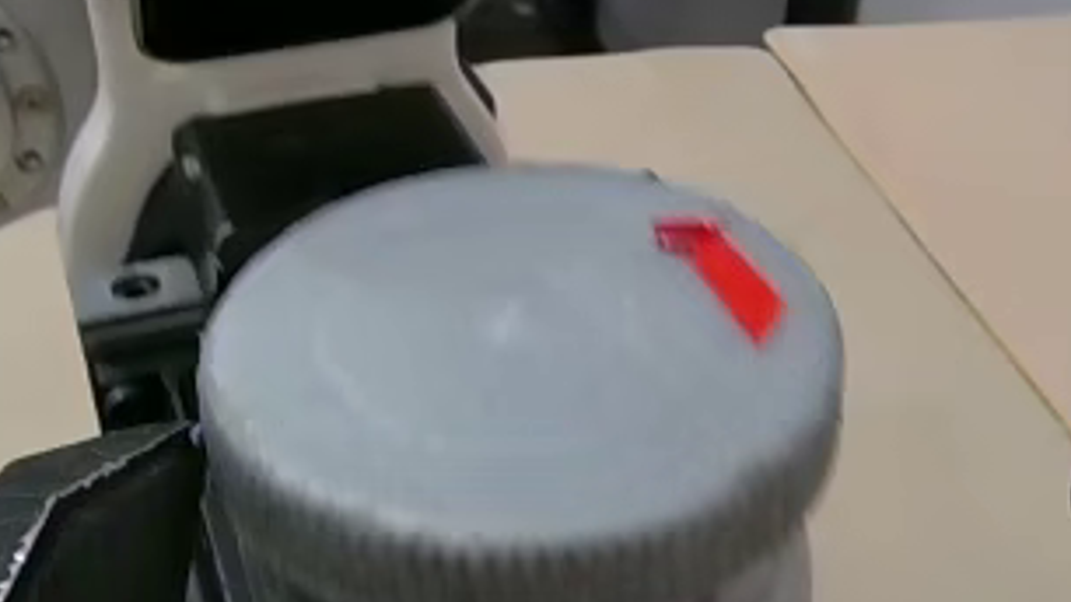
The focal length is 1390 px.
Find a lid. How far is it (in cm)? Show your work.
Pixel: (498, 407)
Edge pixels: (209, 426), (841, 373)
Size in pixels = sqrt((841 - 209)^2 + (426 - 373)^2) = 634 px
Physical size: about 4.3 cm
Depth = focal length * physical size / size in pixels = 1390 * 4.3 / 634 = 9.4 cm
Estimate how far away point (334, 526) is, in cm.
8.6
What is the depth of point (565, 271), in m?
0.101
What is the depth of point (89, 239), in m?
0.176
